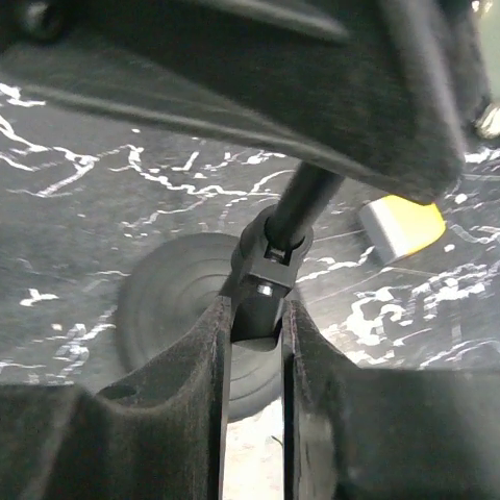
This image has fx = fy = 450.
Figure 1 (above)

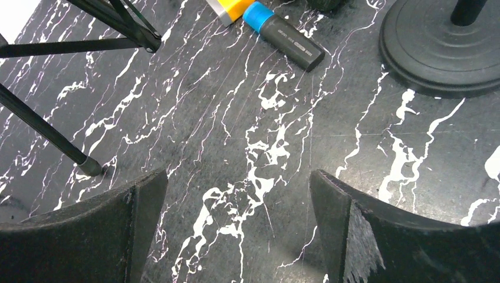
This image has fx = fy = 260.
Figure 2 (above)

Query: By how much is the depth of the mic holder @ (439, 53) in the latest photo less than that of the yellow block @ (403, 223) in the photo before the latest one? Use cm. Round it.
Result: 12 cm
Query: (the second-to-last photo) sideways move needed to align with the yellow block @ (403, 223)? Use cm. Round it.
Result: 9 cm right
